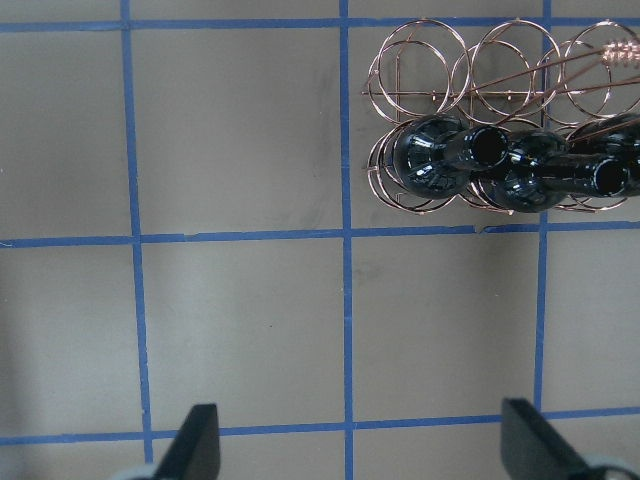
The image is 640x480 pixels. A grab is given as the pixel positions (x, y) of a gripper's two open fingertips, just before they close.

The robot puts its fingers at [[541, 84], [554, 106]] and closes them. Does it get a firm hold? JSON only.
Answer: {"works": true}

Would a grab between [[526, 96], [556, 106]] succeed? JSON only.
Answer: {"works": false, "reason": "slips"}

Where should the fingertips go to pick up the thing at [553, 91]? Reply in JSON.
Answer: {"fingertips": [[540, 81], [555, 110]]}

